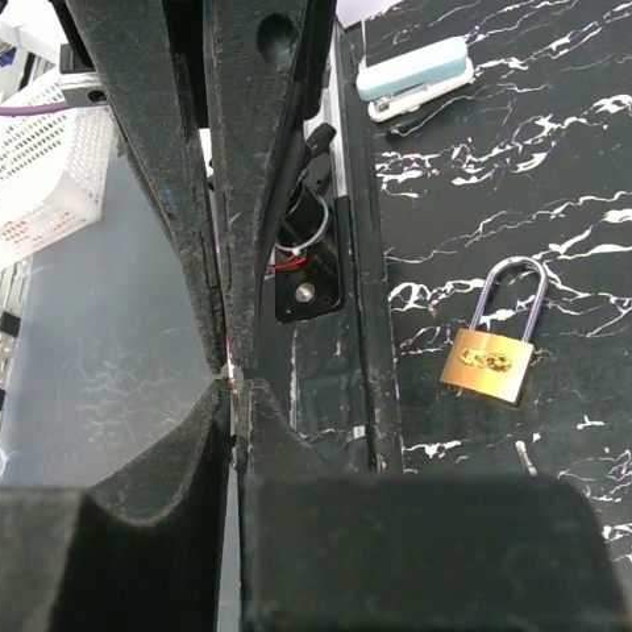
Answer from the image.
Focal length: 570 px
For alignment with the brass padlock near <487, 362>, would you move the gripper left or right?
To reach the brass padlock near <487, 362>, the hand has to go right.
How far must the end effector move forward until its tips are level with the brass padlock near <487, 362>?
The axial distance from the jaws to the brass padlock near <487, 362> is 0.160 metres.
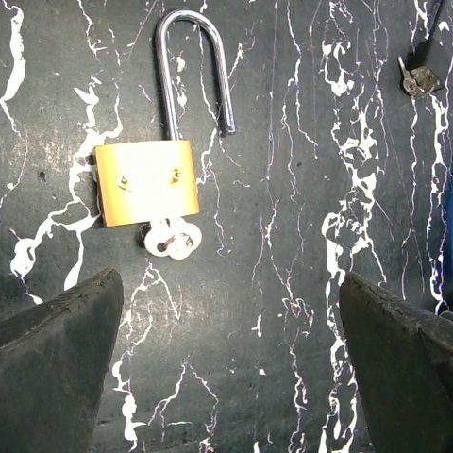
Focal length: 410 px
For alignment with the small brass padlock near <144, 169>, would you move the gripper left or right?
To reach the small brass padlock near <144, 169>, the hand has to go left.
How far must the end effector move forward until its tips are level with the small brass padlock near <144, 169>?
The axial distance from the jaws to the small brass padlock near <144, 169> is 0.093 metres.
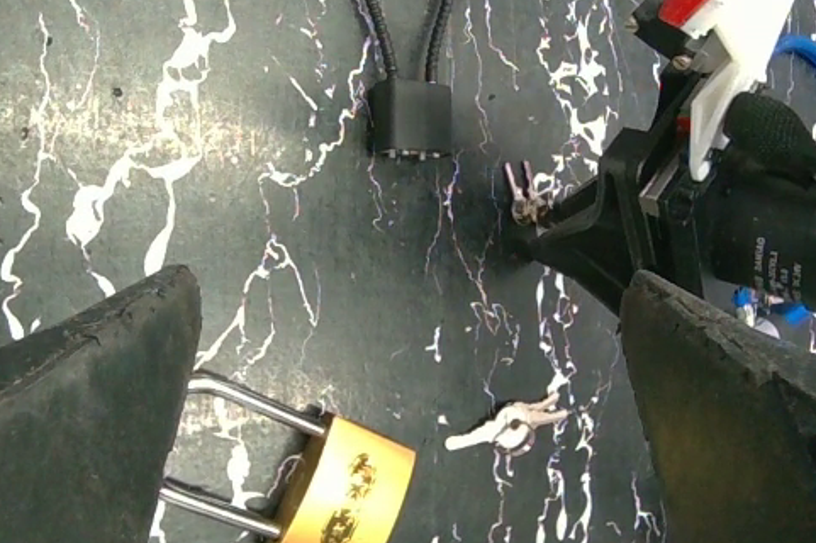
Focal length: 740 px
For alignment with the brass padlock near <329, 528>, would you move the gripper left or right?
To reach the brass padlock near <329, 528>, the hand has to go left.
